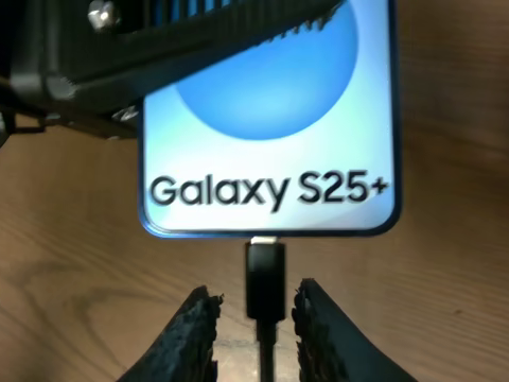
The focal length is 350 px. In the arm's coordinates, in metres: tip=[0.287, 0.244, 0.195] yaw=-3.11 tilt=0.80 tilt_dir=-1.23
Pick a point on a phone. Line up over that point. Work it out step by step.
Phone: at (269, 139)
Where the gripper would land: (244, 315)
Gap right in the image ≈ 0.011 m
Gap up in the image ≈ 0.046 m
Image right, in the arm's axes = (cos(yaw), sin(yaw)) = (cos(-3.11), sin(-3.11)) = (-1.000, -0.032)
Image up, in the arm's axes = (-sin(yaw), cos(yaw)) = (0.032, -1.000)
Move = gap right × image right + gap up × image up = 0.011 × (-1.000, -0.032) + 0.046 × (0.032, -1.000) = (-0.010, -0.046) m
Target = tip + move = (0.287, 0.244) + (-0.010, -0.046) = (0.277, 0.198) m
Length of the move = √((-0.010)² + (-0.046)²) = 0.047 m
Lined up before the move (within 0.02 m)? 0.047 ≥ 0.02, so no
